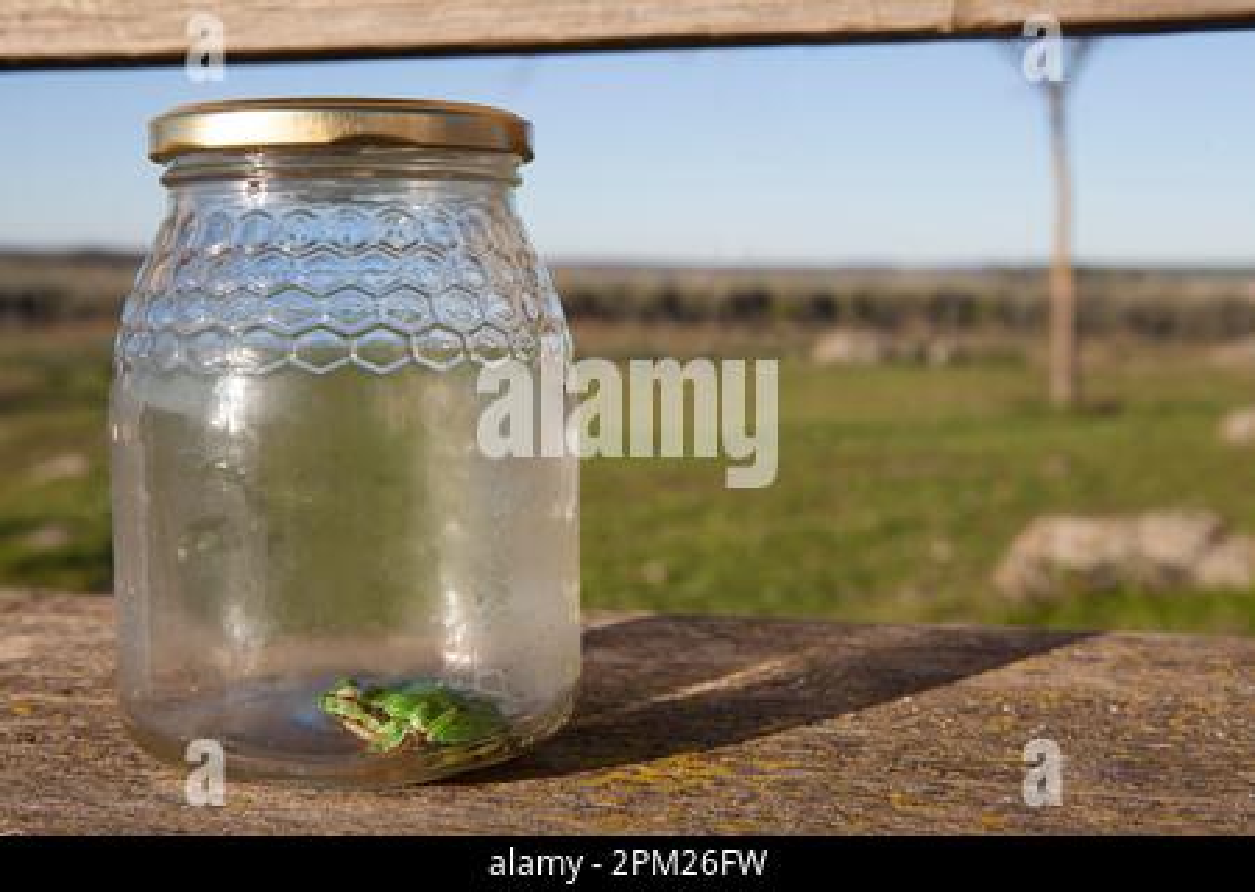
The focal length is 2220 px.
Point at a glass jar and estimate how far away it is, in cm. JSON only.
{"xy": [338, 447], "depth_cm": 51.6}
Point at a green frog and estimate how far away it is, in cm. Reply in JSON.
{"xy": [411, 714], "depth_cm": 47.2}
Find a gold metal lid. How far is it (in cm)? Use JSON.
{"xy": [336, 126], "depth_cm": 46.4}
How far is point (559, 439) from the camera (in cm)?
52.0
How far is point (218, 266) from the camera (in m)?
0.497
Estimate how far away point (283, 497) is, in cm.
50.3
